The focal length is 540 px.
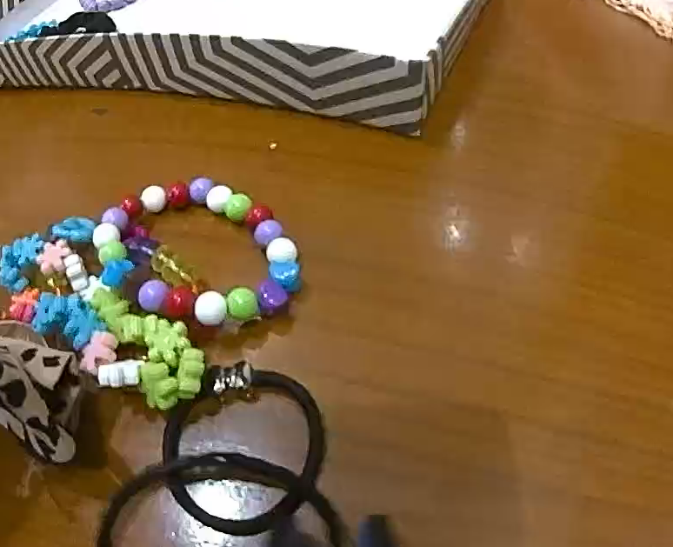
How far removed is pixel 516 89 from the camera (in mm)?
232

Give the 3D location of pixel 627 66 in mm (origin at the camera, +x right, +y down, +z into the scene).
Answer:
(160, -126, 254)

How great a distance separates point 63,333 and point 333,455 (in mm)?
90

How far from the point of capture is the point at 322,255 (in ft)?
0.568

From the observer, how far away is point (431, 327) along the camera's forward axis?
155 millimetres

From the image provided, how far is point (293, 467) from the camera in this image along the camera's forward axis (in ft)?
0.430

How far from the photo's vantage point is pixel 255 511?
4.90 inches

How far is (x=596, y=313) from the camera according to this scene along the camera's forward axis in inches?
6.14

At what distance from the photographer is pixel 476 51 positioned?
0.253m

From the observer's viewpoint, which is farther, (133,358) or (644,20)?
(644,20)

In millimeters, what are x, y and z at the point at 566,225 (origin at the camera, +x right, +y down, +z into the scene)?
(81, -20, 179)

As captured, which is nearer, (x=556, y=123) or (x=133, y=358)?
(x=133, y=358)

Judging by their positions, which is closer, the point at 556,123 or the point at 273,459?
the point at 273,459

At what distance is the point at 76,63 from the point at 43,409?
0.195m

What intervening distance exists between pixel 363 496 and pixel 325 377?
0.035 meters

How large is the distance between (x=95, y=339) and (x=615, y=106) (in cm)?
24.3

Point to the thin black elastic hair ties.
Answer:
[222,494]

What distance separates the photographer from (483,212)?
0.599ft
